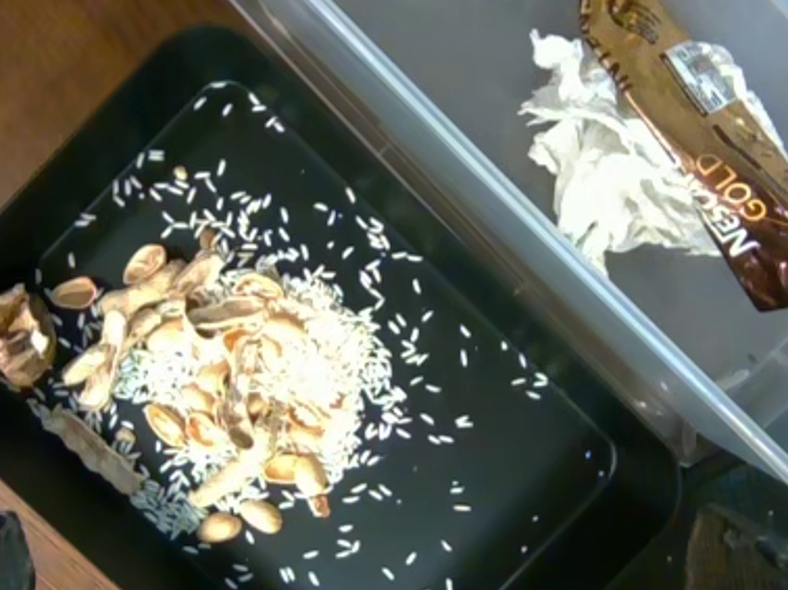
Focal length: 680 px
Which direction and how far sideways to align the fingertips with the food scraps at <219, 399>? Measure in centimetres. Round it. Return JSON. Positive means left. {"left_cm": 6}
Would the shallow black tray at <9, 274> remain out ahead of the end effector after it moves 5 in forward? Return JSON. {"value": true}
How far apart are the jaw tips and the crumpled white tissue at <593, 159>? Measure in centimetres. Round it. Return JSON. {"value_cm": 22}
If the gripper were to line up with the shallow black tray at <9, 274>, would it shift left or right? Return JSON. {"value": "left"}
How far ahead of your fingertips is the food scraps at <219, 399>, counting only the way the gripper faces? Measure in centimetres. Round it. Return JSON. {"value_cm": 17}
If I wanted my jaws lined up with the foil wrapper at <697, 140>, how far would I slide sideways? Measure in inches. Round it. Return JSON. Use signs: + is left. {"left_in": -5}
